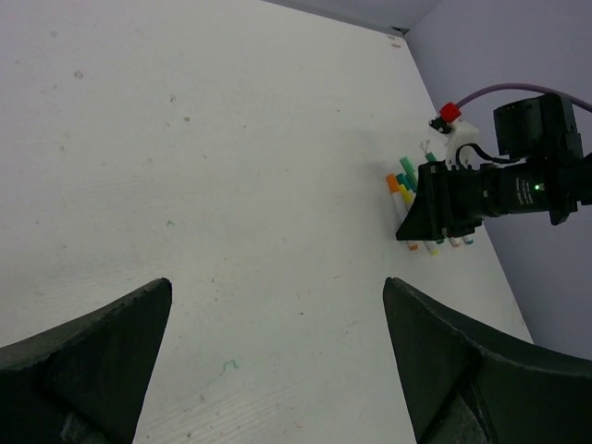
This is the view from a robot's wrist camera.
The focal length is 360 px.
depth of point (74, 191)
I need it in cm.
31.2 cm
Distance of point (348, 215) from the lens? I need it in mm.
491 mm
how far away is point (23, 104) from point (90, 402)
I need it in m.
0.330 m
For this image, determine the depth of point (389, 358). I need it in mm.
451 mm
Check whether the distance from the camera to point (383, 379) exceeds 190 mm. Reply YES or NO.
YES
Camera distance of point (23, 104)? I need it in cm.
31.1 cm
